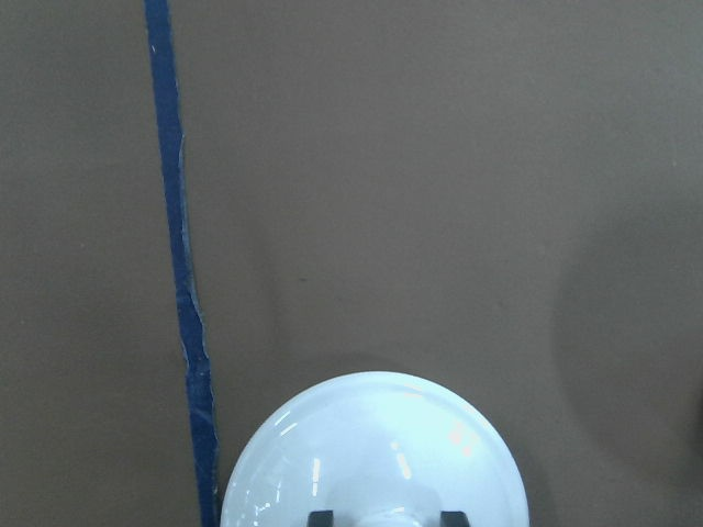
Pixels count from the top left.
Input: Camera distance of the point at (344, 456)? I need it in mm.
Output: 175 millimeters
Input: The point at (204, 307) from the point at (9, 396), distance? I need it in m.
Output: 0.077 meters
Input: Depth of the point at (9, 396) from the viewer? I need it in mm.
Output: 186 millimeters
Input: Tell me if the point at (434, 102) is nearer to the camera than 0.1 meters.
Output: no
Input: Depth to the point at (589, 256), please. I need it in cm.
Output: 20.3 centimeters
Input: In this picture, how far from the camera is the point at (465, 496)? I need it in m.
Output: 0.174 meters
